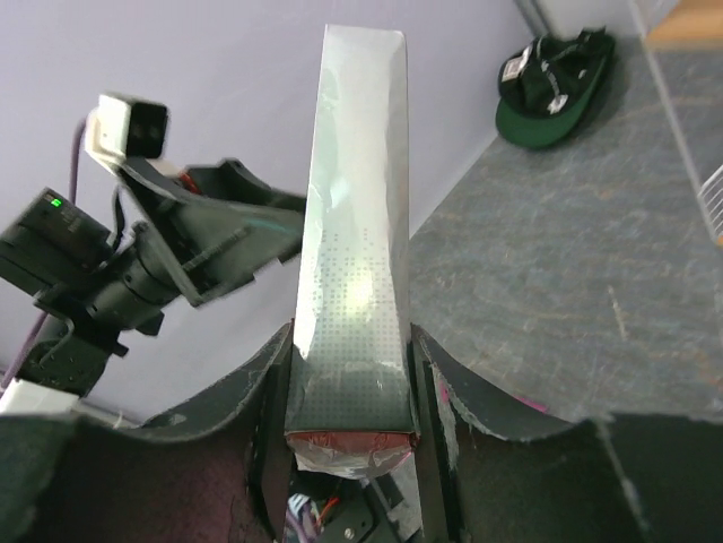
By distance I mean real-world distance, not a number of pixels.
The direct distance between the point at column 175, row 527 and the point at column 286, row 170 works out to 27.9 inches.
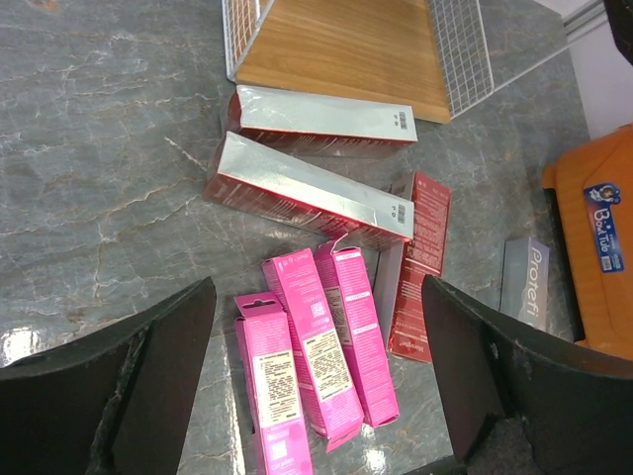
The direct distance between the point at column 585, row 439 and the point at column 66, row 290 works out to 12.5 inches.
